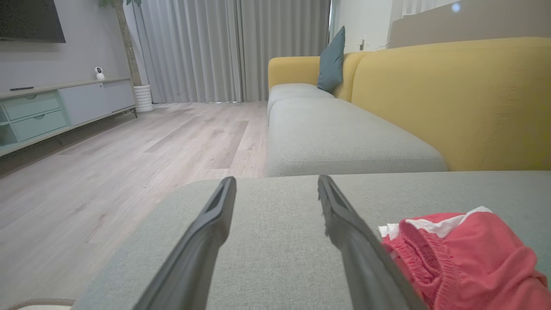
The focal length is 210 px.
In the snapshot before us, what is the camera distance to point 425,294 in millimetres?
184

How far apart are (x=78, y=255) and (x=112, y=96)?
2137 mm

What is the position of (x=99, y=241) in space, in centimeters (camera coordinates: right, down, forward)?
(-68.7, 30.3, 79.4)

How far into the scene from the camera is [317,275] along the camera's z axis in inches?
9.54

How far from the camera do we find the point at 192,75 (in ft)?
11.530

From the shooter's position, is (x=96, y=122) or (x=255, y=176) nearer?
(x=255, y=176)

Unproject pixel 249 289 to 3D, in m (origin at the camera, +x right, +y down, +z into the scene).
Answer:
(-0.029, 0.139, 0.232)

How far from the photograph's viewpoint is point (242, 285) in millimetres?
236

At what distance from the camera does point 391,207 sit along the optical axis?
1.132 ft

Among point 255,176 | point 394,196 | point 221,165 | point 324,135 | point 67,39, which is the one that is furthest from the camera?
point 67,39

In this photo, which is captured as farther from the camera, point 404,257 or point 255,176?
point 255,176

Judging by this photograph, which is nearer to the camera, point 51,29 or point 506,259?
point 506,259

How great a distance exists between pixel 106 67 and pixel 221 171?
8.294 feet

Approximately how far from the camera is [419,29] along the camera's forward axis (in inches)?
49.54

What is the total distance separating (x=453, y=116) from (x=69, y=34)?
3251 mm

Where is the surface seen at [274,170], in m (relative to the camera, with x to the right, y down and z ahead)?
(-0.004, 0.019, 0.683)

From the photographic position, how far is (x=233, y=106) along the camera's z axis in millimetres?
3314

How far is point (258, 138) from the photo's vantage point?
184.8 centimetres

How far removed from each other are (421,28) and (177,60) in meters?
3.421

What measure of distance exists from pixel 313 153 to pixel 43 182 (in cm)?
163.3

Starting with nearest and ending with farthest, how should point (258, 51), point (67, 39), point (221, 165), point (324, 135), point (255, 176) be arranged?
1. point (324, 135)
2. point (255, 176)
3. point (221, 165)
4. point (67, 39)
5. point (258, 51)

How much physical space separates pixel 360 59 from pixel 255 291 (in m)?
1.718

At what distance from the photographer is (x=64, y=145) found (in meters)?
1.777
